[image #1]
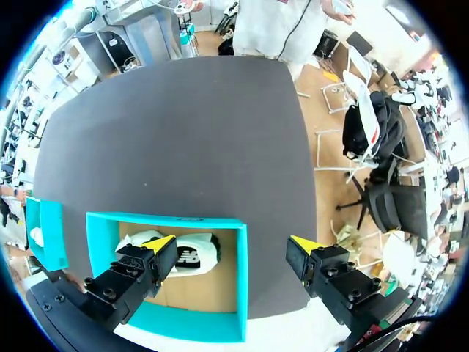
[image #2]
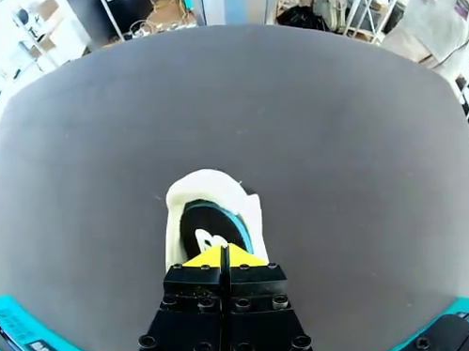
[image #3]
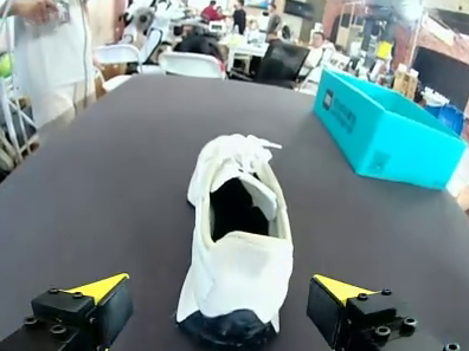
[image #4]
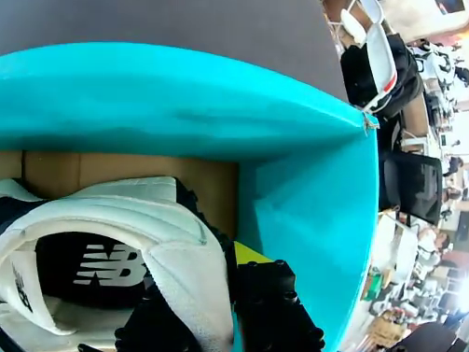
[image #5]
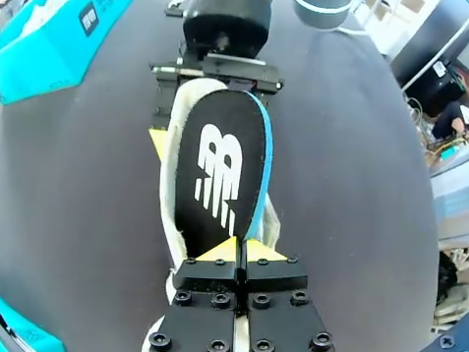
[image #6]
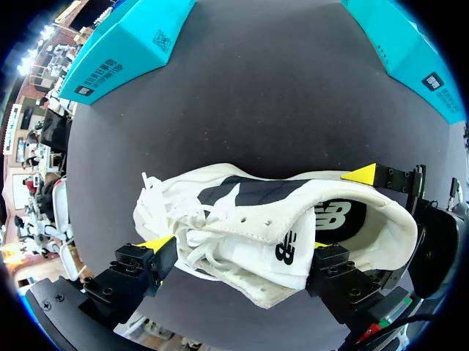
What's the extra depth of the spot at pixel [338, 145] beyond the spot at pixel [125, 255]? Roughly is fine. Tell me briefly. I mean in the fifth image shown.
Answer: 6 cm farther.
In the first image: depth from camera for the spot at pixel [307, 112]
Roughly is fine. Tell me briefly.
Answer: It's 136 cm away.
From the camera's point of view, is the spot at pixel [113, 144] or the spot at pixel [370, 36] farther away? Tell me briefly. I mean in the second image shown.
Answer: The spot at pixel [370, 36] sits farther back.
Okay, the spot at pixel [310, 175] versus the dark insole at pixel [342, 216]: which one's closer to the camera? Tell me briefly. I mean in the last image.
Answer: The dark insole at pixel [342, 216] is nearer.
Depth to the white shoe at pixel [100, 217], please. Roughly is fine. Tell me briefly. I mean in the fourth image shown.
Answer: It's roughly 7 cm from the lens.
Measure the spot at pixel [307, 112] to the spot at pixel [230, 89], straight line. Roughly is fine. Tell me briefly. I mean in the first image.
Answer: Roughly 125 cm in a straight line.
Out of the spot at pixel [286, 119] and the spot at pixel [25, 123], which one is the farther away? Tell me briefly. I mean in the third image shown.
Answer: The spot at pixel [25, 123] is further.
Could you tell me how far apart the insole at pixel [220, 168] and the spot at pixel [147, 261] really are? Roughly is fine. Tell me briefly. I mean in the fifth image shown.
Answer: Close to 16 cm.
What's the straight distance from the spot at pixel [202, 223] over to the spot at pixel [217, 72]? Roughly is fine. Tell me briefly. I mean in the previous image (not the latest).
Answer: Close to 13 cm.
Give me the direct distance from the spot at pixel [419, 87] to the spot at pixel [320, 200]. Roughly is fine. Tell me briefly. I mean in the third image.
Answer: They're about 606 cm apart.
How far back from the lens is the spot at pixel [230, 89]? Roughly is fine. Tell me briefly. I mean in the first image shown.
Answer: It's 47 cm away.
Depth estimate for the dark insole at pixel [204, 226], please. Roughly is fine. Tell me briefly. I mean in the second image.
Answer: About 14 cm from the camera.
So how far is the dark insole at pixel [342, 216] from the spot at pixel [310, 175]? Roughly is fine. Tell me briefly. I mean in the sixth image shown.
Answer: Estimated: 6 cm.
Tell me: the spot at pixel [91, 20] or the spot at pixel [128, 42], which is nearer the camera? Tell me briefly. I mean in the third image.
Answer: The spot at pixel [91, 20] is closer to the camera.
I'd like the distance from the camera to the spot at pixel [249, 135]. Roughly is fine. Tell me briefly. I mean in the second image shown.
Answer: Its depth is about 26 cm.
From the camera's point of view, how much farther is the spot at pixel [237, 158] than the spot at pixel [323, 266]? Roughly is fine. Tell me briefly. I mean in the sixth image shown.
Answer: The spot at pixel [237, 158] sits 13 cm further back.
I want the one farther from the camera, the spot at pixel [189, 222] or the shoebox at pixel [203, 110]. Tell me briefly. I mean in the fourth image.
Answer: It would be the spot at pixel [189, 222].
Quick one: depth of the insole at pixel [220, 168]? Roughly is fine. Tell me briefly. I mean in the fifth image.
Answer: Roughly 12 cm from the viewpoint.
